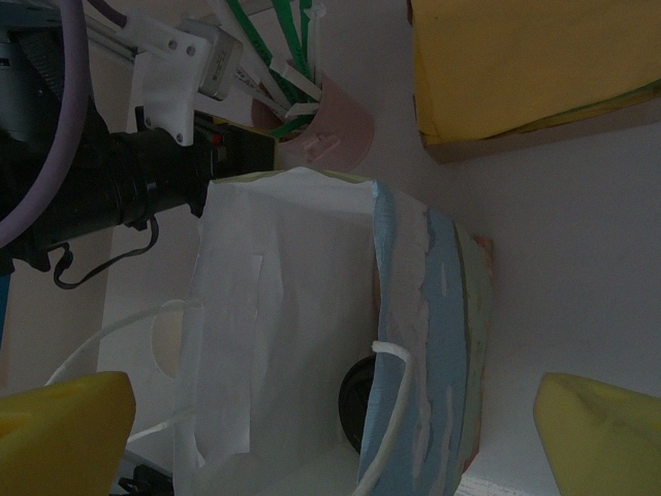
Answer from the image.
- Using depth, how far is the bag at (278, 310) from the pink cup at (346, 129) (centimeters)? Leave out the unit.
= 22.6
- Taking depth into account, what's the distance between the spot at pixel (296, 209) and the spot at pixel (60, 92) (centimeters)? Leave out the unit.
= 16.1
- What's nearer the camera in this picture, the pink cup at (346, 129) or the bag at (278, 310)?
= bag
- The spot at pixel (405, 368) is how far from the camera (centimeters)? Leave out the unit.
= 18.8
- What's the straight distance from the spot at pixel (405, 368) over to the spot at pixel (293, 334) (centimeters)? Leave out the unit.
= 14.7
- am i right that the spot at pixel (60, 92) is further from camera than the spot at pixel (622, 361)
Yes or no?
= no
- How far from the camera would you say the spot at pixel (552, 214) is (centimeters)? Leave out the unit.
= 38.1
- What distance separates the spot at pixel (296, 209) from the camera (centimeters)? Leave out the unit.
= 30.8
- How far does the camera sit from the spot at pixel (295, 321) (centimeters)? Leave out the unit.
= 32.1
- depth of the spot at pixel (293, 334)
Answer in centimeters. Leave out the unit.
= 32.0
